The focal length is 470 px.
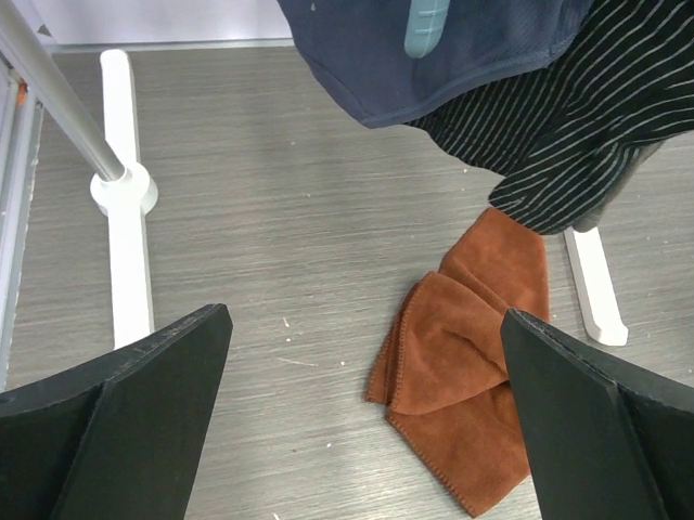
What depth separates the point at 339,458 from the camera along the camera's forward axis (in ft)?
1.328

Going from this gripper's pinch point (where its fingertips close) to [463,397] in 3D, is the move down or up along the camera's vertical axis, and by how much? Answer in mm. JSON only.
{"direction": "down", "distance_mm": 100}

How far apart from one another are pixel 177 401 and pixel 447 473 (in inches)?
13.39

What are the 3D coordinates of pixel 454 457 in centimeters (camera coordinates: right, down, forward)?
(9.3, 16.9, 39.5)

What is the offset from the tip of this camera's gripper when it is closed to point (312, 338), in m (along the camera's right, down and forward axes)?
(-0.037, 0.056, 0.299)

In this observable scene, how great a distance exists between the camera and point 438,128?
0.292 meters

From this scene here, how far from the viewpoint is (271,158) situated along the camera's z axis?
0.532 m

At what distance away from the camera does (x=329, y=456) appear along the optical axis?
0.405 m

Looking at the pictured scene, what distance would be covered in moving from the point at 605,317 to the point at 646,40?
35.6 cm

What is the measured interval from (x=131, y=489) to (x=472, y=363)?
351 mm

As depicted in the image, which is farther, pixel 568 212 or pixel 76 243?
pixel 76 243

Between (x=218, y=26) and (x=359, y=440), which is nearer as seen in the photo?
(x=359, y=440)

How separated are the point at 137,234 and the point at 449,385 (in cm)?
32.4

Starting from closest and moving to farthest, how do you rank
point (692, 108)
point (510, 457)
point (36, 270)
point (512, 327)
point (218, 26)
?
point (512, 327), point (692, 108), point (510, 457), point (36, 270), point (218, 26)

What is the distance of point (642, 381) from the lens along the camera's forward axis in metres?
0.083

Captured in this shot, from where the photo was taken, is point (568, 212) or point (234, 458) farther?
point (234, 458)

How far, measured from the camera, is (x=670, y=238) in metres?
0.524

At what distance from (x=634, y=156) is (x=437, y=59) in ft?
0.335

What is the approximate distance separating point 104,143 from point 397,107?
0.950 feet

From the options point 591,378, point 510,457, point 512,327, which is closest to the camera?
point 591,378

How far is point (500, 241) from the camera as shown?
49.8 cm

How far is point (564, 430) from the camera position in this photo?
0.327ft

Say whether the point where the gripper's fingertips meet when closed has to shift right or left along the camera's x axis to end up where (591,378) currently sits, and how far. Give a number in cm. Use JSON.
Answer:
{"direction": "right", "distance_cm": 4.2}

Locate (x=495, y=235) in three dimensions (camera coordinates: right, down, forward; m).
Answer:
(0.161, -0.026, 0.501)

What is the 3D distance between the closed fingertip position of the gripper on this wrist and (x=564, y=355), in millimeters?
65

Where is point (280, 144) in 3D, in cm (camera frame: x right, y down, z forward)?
(-7.6, -13.2, 54.2)

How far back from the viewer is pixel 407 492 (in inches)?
15.61
